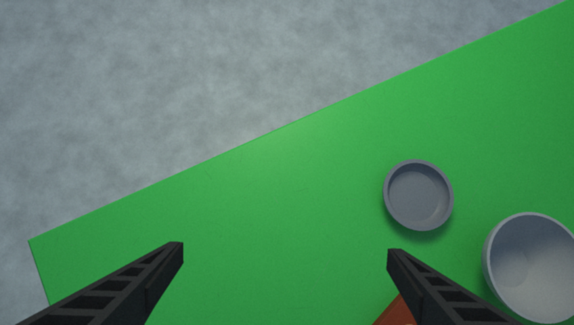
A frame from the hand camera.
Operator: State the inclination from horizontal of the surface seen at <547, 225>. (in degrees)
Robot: about 71°
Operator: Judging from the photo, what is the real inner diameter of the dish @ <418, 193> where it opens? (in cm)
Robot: about 6 cm
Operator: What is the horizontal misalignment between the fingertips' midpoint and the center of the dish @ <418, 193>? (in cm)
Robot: about 15 cm
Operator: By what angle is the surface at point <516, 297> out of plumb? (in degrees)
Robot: about 39°
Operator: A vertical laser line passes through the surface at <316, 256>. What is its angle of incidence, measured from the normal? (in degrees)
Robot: about 0°
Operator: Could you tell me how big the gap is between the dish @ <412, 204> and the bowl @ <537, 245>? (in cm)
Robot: about 3 cm
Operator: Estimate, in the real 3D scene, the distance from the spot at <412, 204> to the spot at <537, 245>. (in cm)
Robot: about 11 cm
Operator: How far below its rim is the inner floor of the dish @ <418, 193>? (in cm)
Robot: about 1 cm
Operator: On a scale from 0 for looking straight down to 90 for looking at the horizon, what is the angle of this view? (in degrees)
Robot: about 16°
